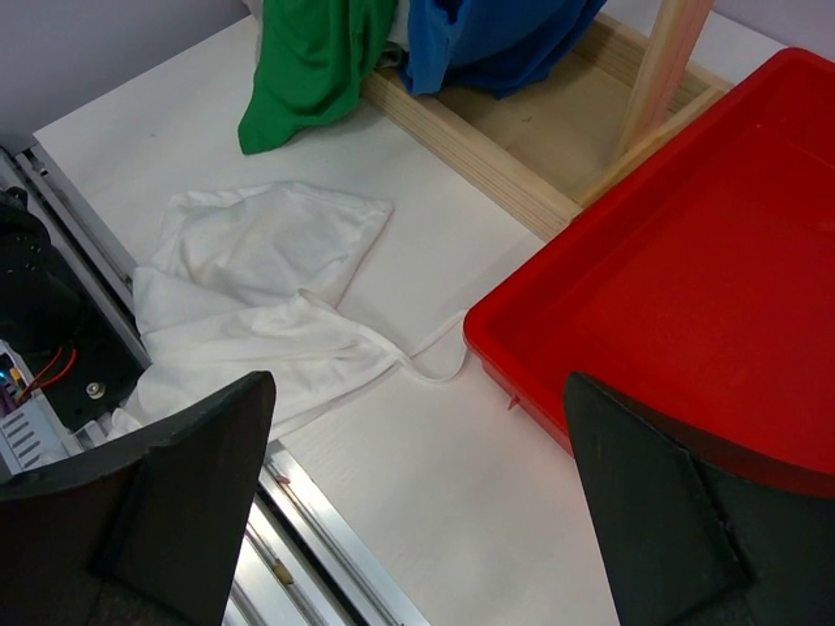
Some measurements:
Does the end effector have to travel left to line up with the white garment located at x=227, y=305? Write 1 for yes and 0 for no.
1
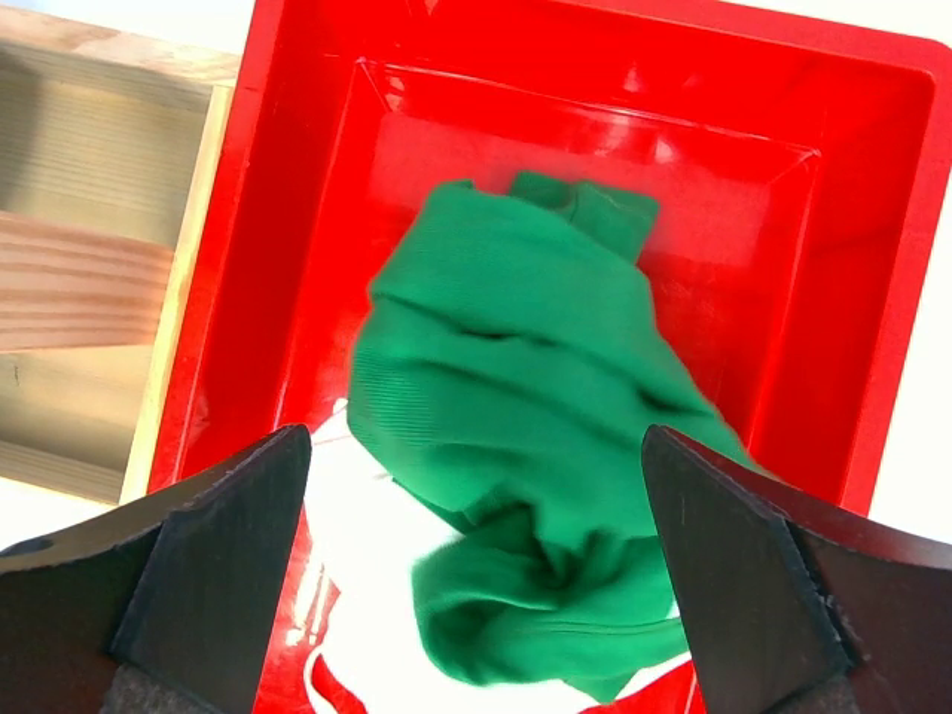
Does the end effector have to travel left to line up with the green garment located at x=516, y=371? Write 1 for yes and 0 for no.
0
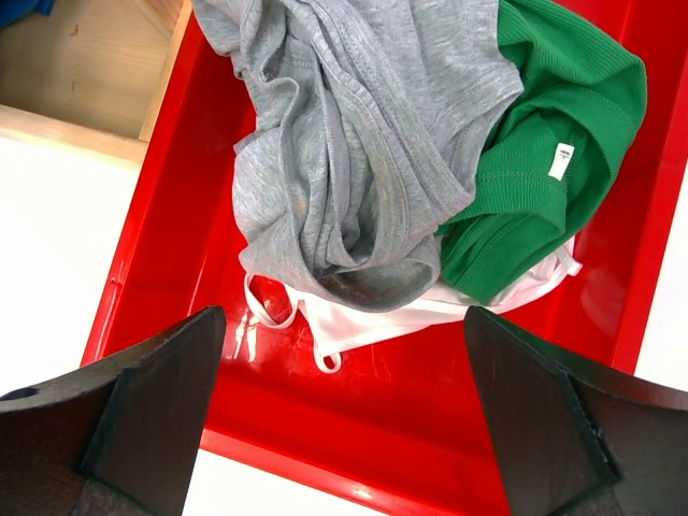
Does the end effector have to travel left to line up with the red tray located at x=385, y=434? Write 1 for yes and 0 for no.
0
